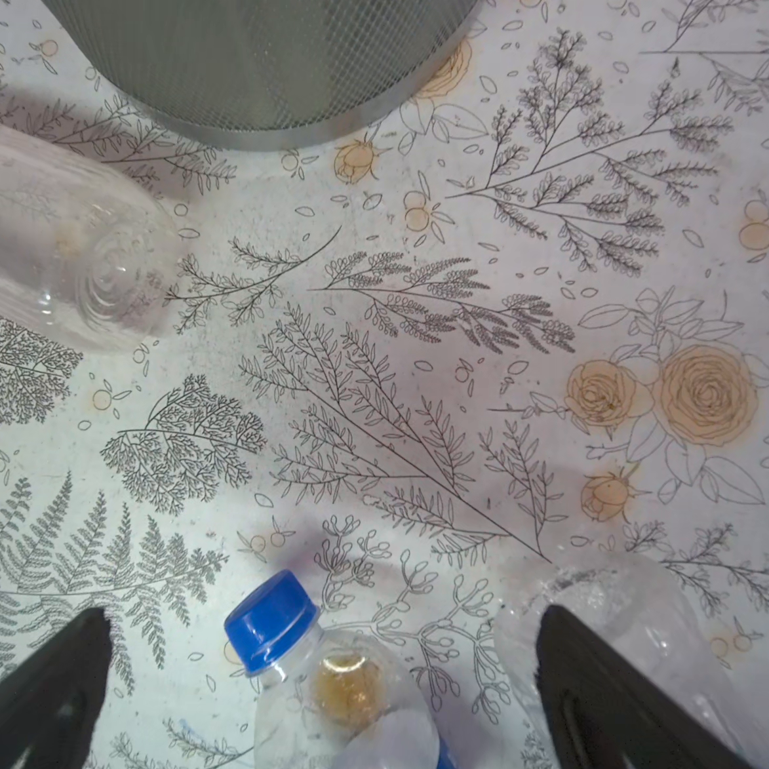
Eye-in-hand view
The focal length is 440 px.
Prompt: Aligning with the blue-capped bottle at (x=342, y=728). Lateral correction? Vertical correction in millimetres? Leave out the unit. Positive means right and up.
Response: (5, -68)

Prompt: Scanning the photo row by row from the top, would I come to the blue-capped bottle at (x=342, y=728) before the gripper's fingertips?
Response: no

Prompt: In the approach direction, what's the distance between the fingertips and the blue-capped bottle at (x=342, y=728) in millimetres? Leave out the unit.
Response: 19

